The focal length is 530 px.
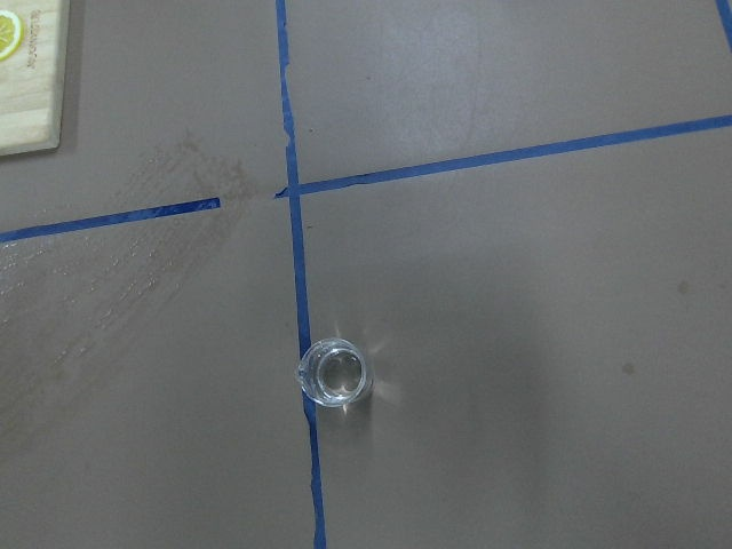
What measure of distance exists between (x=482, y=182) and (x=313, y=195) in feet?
0.491

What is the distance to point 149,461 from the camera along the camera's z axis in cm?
44.7

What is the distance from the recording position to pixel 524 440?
0.410 meters

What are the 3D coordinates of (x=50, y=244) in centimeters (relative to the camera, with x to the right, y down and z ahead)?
(-30.3, -2.8, 50.6)

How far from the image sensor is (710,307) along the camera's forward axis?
0.412 metres

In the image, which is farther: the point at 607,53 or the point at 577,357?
the point at 607,53

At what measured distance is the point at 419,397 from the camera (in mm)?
428

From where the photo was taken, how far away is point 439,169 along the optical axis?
0.468 m

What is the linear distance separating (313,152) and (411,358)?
20.8 centimetres

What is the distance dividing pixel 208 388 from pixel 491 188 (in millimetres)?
298

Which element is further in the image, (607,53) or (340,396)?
(607,53)

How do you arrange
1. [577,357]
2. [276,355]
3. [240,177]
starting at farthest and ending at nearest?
1. [240,177]
2. [276,355]
3. [577,357]

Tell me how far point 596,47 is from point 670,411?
31.6 centimetres

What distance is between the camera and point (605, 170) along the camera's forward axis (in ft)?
1.467

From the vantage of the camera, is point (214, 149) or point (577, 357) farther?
point (214, 149)

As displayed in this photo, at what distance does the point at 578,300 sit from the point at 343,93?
28.0 centimetres

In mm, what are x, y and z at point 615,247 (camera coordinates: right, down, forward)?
(203, -21, 432)

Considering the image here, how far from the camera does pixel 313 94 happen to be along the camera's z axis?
0.501m

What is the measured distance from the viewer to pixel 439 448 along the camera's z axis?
418 mm

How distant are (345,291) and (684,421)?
281mm

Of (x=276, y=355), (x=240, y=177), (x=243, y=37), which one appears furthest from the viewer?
(x=243, y=37)

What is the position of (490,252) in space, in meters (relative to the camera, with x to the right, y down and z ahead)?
(0.104, -0.017, 0.446)

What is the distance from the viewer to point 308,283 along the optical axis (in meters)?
0.462
